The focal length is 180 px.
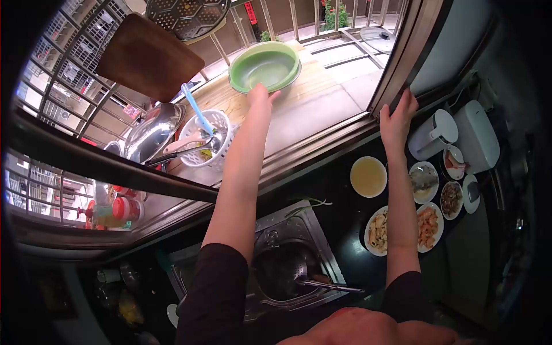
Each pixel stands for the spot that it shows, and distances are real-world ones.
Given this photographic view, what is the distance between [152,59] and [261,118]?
0.517 meters

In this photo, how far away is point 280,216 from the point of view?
666mm

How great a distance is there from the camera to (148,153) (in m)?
0.552

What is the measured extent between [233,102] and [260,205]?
0.414 meters

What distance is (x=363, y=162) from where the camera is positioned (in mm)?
531

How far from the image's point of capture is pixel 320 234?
0.616 m

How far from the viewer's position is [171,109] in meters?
0.608

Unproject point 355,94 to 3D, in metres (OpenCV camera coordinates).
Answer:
(0.280, -0.275, 0.549)

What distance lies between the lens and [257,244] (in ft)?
2.170

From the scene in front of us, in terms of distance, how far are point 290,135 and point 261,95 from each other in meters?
0.165

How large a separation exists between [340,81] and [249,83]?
34.2cm

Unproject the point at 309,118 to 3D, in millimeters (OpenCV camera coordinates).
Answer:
(101, -166, 532)

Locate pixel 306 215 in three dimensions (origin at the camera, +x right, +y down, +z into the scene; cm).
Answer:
(11.2, 16.6, 65.0)

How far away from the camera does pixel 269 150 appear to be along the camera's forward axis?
1.744ft

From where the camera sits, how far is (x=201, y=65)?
55.1 centimetres

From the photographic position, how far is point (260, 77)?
57.6cm
